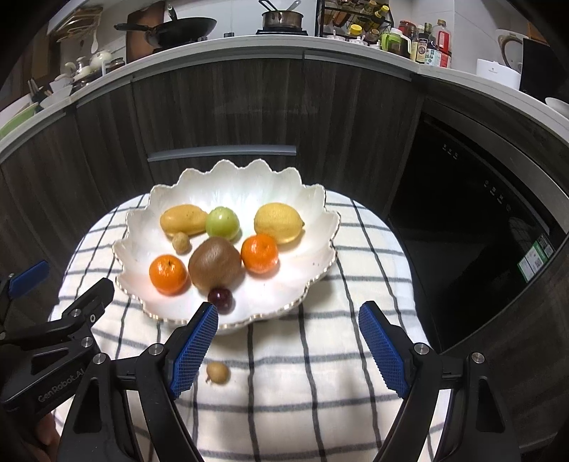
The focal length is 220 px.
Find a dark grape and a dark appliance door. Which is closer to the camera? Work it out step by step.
Dark grape: pixel (221, 299), depth ≈ 21.9 cm
Dark appliance door: pixel (473, 220), depth ≈ 37.9 cm
Compare the depths: 21.9 < 37.9
Answer: dark grape
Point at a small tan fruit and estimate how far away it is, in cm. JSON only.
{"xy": [217, 372], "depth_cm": 17.5}
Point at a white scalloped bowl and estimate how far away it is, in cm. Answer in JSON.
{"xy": [313, 213], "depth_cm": 29.7}
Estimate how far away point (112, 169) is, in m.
0.708
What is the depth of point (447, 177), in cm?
46.6
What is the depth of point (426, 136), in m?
0.532
